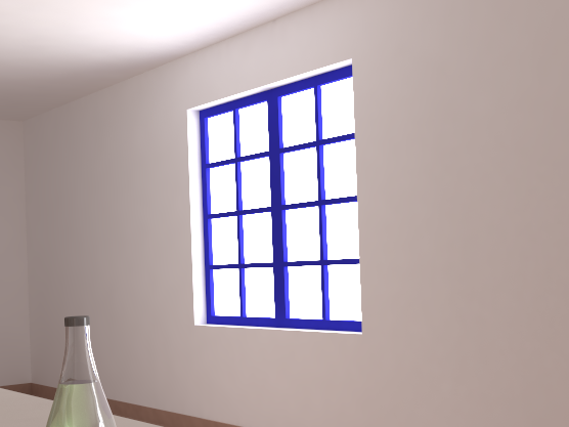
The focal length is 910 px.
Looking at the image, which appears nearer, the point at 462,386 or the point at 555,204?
the point at 555,204

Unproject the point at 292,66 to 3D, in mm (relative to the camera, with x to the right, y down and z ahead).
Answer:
(46, -829, 5168)

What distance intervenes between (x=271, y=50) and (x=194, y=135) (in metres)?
1.06

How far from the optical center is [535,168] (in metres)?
3.75

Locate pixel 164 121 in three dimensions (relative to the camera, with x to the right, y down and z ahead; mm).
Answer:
(-827, -634, 6389)

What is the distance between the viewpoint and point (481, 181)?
400 cm

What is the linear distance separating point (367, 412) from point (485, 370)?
2.83ft

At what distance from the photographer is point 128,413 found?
681cm

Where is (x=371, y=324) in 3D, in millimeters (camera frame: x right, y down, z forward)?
(447, 564, 4596)

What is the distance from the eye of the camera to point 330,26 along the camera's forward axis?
4893 millimetres

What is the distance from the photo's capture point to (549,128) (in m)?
3.70

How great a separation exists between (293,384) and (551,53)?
242 cm

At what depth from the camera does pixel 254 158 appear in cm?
565

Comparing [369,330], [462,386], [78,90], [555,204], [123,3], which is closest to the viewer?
[555,204]

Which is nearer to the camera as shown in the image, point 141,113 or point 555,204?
point 555,204

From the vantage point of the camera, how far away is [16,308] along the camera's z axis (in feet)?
27.6

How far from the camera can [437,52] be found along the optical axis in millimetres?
4234

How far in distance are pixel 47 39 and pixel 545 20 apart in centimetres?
317

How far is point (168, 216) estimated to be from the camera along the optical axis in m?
6.34

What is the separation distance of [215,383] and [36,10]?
8.14 ft

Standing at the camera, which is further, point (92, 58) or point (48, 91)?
point (48, 91)

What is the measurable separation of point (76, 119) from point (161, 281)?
74.9 inches

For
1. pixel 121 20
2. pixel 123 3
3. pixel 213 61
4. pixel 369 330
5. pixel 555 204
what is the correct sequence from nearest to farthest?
pixel 555 204
pixel 369 330
pixel 123 3
pixel 121 20
pixel 213 61
